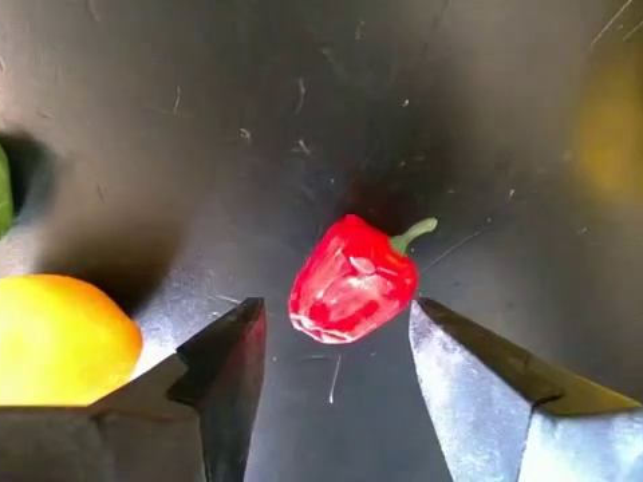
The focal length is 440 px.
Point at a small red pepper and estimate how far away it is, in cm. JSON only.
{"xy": [351, 284], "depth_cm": 10.2}
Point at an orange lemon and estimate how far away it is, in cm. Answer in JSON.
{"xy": [7, 339], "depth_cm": 11.3}
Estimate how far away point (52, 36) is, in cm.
12.0
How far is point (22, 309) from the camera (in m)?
0.117
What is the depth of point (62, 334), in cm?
11.6
